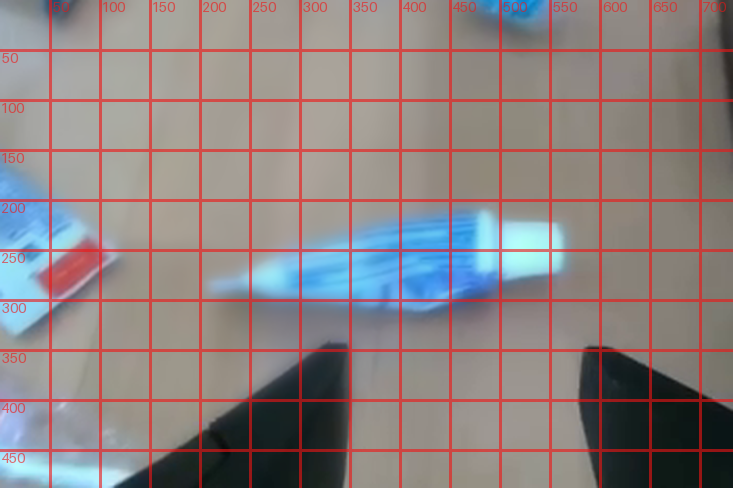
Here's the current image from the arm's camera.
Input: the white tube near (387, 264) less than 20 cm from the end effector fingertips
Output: Yes
